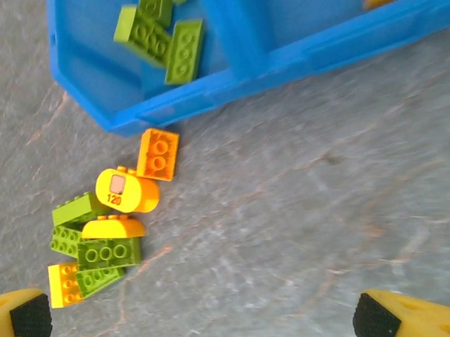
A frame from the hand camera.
### So to get the blue bin at [263, 43] to the olive-green lego at [82, 209], are we moving it closer to the camera or farther from the camera?
farther

### Determine whether the olive-green lego at [82, 209] is down or up from the blue bin at [263, 43] in the image.
down

### Getting the blue bin at [263, 43] to the green lego at [136, 31] means moving it which way on screen, right or left?
left

### The green lego at [136, 31] stays where it is. Does the olive-green lego at [82, 209] need to move up or down in the image to get there?
up

### Does the green lego at [136, 31] measure more than 0.99 inches in width? Yes or no?
Yes.

### Is the olive-green lego at [82, 209] on the right-hand or left-hand side of the blue bin at [263, 43] in this picture?
left

